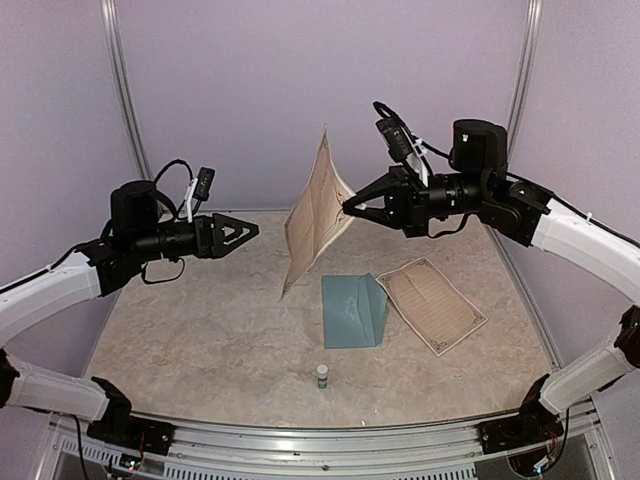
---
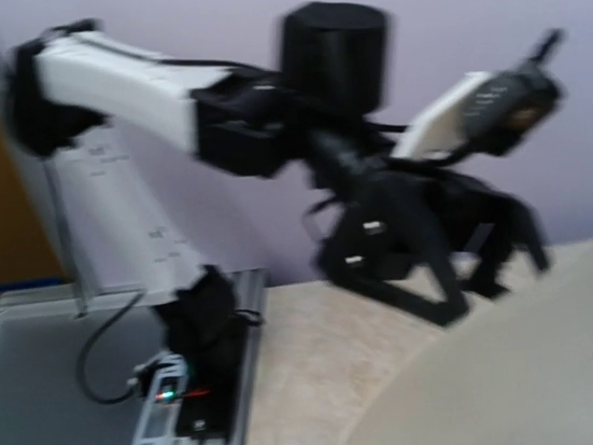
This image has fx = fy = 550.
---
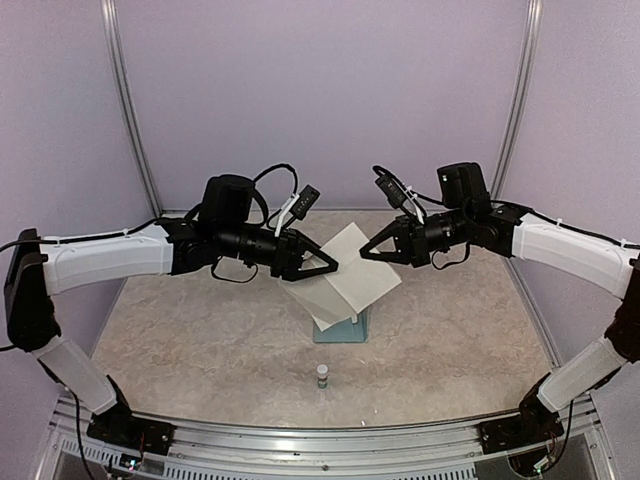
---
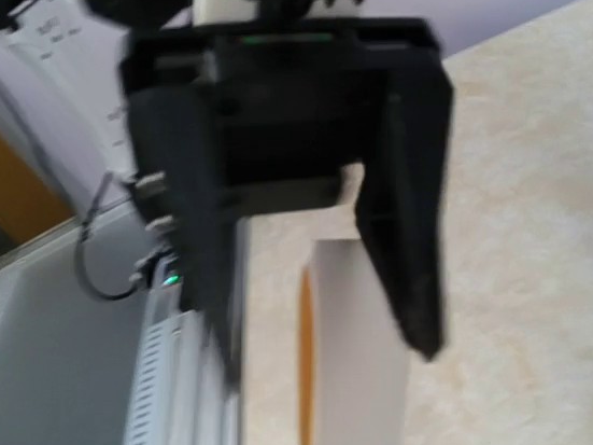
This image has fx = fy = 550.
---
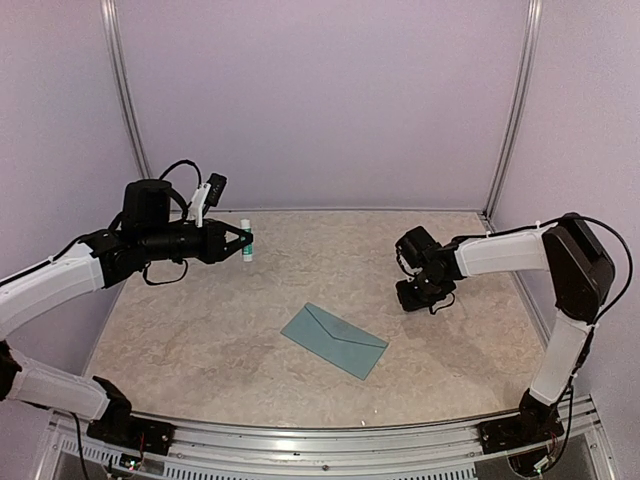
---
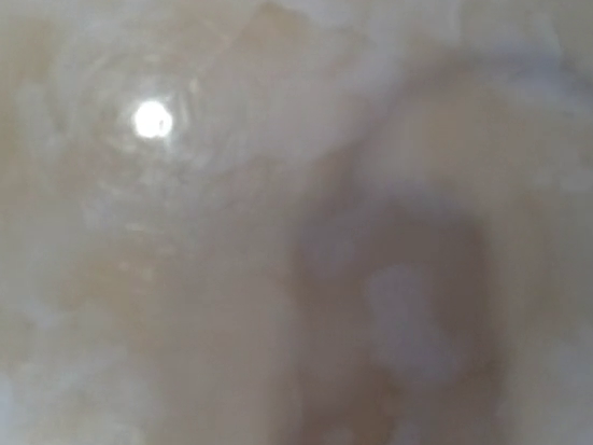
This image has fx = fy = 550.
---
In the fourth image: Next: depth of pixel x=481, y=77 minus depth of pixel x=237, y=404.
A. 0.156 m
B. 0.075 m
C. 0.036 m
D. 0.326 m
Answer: A. 0.156 m
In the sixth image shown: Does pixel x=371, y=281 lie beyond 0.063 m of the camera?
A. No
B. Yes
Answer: B. Yes
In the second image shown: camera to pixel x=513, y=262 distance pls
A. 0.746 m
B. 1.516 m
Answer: A. 0.746 m
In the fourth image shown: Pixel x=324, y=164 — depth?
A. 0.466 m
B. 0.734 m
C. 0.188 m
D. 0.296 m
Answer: C. 0.188 m
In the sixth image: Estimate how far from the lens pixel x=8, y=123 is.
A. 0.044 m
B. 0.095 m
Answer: B. 0.095 m
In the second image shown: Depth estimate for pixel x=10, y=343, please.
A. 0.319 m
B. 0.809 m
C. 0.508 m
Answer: B. 0.809 m
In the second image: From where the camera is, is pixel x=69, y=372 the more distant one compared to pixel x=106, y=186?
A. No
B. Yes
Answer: B. Yes
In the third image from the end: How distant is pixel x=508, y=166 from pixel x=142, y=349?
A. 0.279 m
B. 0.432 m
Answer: B. 0.432 m
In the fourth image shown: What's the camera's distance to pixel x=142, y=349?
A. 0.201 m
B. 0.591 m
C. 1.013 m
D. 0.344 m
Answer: B. 0.591 m
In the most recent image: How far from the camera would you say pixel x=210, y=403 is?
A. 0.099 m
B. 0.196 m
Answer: A. 0.099 m
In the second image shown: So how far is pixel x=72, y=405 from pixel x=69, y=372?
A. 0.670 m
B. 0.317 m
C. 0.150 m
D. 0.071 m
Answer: D. 0.071 m
